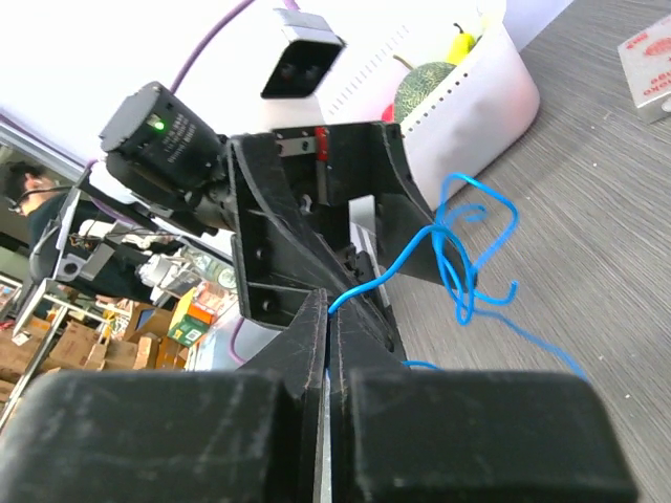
Estimate depth: pixel [368, 181]. In metres, please. approx. 0.279 m
Estimate depth: pixel [129, 316]. In metres, please. approx. 3.132 m
Estimate depth: pixel [26, 379]. In metres, please. approx. 2.874 m
Estimate depth: pixel [586, 132]. In metres, please. approx. 0.453 m
Estimate depth: pixel [116, 321]. In metres, please. approx. 3.414 m
Estimate depth: pixel [33, 33]. In metres, please. approx. 0.603 m
Could you check if pixel [185, 305] is closer to the camera than 0.47 m? Answer yes or no. no
